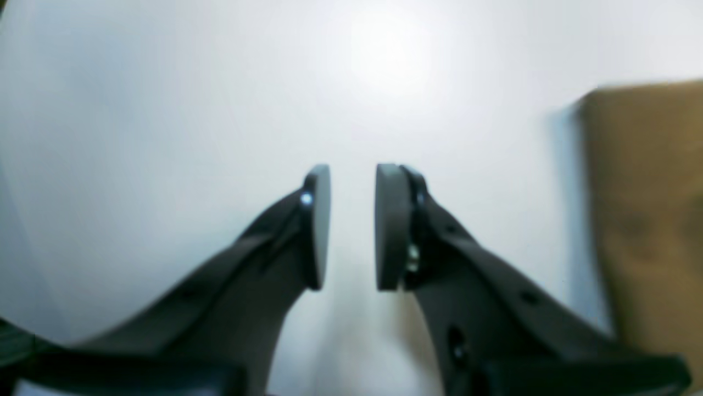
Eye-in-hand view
> Distance of point (248, 27) from the lens?
A. 0.195 m
B. 0.068 m
C. 0.040 m
D. 0.115 m
A.
> closest to cam between point (406, 29) and point (76, 150)?
A. point (406, 29)
B. point (76, 150)
A.
> Which of these two is further from the camera: point (391, 319), point (76, 192)?
A. point (76, 192)
B. point (391, 319)
A.
> How far away from the viewer does point (149, 172) sit?
A. 0.205 m
B. 0.342 m
C. 0.573 m
D. 0.122 m
A.
> how far away is point (144, 105) from the camera in this shot
A. 0.077 m
B. 0.343 m
C. 0.209 m
D. 0.127 m
C.
